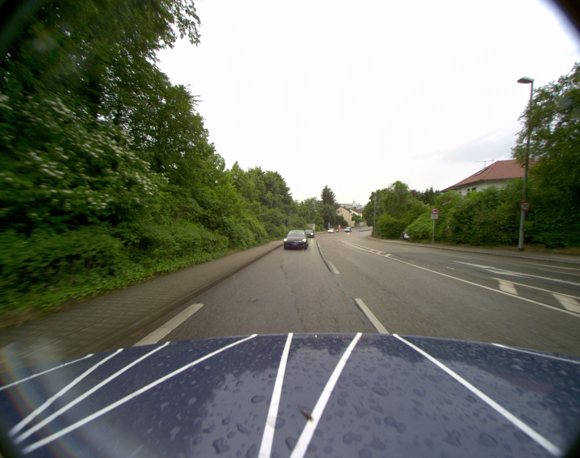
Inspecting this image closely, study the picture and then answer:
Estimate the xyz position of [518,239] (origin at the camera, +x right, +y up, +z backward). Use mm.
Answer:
(14577, -547, -13081)

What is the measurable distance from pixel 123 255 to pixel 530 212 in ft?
66.8

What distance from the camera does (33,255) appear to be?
3.45 metres

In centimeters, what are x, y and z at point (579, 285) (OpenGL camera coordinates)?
(858, -159, -605)

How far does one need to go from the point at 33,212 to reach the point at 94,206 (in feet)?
2.83

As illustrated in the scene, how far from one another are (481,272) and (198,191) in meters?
15.0

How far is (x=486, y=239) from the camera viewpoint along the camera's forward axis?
15184mm

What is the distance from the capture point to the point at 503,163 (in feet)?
94.5

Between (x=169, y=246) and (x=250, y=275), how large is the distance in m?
2.80

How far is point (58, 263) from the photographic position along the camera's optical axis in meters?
3.76

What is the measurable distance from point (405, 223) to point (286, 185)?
3120cm

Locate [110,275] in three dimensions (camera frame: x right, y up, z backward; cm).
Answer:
(-414, -102, -467)

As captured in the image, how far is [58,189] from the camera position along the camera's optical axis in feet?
13.4

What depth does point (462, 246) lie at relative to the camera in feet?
57.3

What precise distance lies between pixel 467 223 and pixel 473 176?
2160cm

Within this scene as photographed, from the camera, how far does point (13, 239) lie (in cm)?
382

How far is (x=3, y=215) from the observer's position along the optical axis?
3637 mm

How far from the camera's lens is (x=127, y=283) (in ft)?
16.5

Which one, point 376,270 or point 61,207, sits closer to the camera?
point 61,207

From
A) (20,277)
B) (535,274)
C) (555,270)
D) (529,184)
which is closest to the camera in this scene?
(20,277)

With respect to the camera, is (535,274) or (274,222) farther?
(274,222)

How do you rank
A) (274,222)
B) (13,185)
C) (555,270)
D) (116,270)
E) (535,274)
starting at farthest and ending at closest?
(274,222)
(555,270)
(535,274)
(116,270)
(13,185)

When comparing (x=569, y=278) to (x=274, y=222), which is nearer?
(x=569, y=278)
